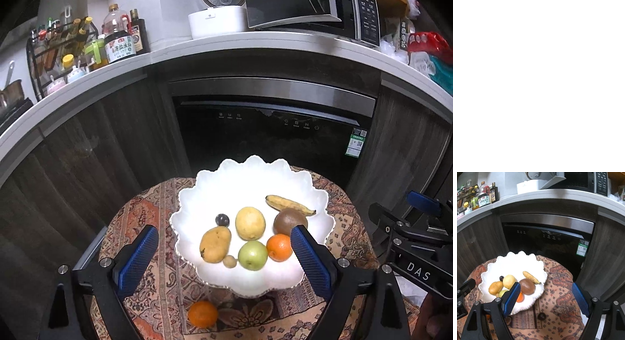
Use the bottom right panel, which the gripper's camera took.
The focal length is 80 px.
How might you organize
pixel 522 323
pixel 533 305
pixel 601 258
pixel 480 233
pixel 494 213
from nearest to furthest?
pixel 522 323 → pixel 533 305 → pixel 601 258 → pixel 480 233 → pixel 494 213

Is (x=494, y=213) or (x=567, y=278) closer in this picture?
(x=567, y=278)

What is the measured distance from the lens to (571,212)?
276 millimetres

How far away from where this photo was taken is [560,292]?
28.0cm

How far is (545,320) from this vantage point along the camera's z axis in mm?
202

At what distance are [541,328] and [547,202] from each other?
0.48m

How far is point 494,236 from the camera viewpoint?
0.56m

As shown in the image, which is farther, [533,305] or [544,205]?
[544,205]

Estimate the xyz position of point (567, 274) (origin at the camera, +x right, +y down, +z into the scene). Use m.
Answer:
(0.119, 0.082, 0.345)

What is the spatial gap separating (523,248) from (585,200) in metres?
0.49

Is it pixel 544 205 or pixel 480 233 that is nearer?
pixel 544 205

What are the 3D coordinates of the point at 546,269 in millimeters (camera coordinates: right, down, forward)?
(26, 64, 375)

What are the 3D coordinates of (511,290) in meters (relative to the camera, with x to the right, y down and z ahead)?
(-0.037, 0.042, 0.088)

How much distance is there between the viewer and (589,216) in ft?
0.80

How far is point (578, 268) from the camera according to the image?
0.43 m

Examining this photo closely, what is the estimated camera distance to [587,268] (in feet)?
1.28

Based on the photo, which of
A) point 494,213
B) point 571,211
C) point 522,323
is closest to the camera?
point 522,323

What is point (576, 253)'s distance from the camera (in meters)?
0.38

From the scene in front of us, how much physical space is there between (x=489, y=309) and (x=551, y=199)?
14.84 inches

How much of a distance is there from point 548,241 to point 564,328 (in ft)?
1.30

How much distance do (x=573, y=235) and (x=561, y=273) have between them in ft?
0.60

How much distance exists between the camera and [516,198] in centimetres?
31.9
